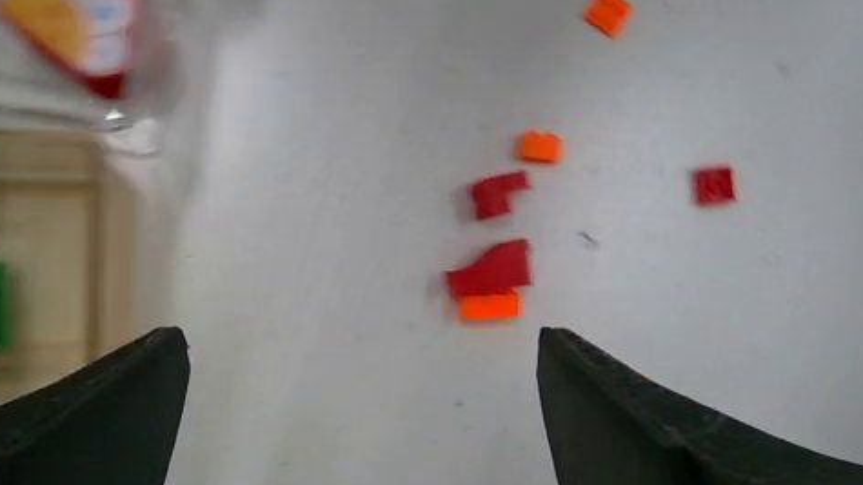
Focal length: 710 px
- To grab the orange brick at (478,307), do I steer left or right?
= right
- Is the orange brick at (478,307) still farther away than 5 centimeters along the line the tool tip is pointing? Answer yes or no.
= yes
